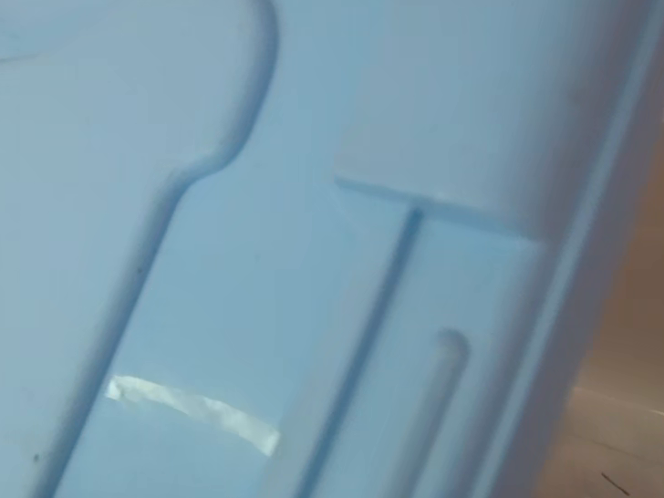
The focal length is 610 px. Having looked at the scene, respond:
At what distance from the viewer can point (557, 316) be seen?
0.070 m

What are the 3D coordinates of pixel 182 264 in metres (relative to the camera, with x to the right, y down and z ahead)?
(-0.023, 0.002, 0.092)

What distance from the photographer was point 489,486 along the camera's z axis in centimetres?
6.7

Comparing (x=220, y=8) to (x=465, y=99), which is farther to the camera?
(x=220, y=8)

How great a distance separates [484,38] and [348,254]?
27 mm

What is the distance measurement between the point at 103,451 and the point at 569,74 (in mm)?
76

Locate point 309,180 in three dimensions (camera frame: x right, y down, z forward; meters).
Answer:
(-0.004, -0.009, 0.085)

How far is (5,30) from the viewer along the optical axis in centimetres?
14.7

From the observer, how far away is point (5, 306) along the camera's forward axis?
0.109 meters

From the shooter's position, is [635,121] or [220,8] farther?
[220,8]

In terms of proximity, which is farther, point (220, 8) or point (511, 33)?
point (220, 8)

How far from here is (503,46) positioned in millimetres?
74

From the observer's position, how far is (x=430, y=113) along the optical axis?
0.248 feet

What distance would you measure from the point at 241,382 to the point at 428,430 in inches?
0.99

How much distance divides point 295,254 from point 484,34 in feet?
0.106

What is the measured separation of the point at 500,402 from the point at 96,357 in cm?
5.9

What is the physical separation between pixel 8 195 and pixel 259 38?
0.213 feet

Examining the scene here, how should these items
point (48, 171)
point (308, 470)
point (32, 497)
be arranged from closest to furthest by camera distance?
point (308, 470), point (32, 497), point (48, 171)

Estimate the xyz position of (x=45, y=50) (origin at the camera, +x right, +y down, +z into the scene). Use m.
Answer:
(-0.066, -0.044, 0.131)

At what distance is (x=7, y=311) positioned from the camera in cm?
10.8

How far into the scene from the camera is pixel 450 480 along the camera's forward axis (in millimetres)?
67

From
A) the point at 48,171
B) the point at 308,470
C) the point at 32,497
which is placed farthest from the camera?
the point at 48,171

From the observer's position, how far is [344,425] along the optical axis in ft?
0.235
